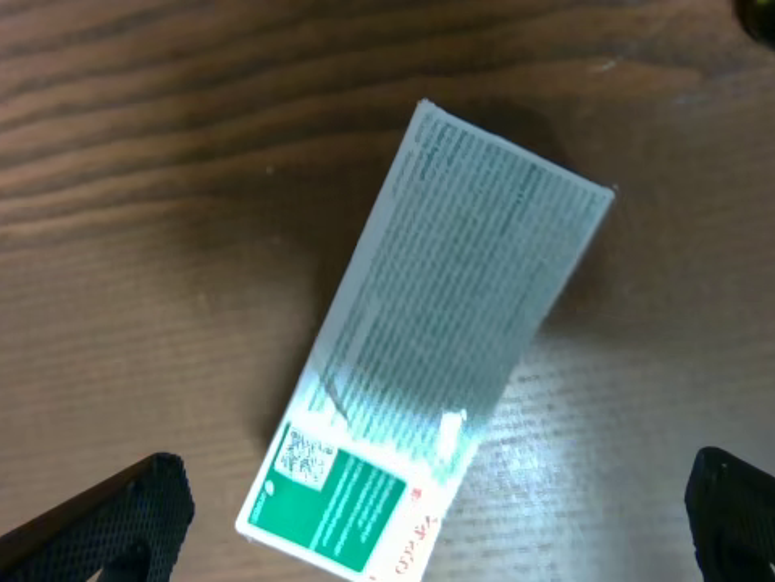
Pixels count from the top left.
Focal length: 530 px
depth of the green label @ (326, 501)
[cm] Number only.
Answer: 13.6
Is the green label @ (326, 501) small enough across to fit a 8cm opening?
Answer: yep
